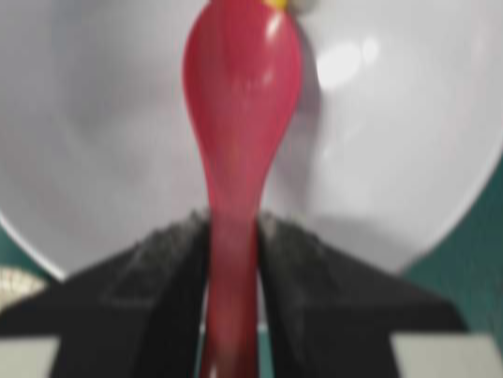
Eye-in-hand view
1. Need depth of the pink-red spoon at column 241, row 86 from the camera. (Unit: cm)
19.0 centimeters
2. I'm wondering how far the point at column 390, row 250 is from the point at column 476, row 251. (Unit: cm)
7.6 centimeters
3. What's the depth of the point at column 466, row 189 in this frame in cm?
15.8 centimeters
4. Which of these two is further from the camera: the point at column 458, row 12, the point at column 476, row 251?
the point at column 476, row 251
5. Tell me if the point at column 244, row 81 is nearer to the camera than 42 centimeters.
yes
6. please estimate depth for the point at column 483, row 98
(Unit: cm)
15.9 centimeters
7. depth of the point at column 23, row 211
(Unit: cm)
16.8 centimeters
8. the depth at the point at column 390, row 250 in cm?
16.6 centimeters
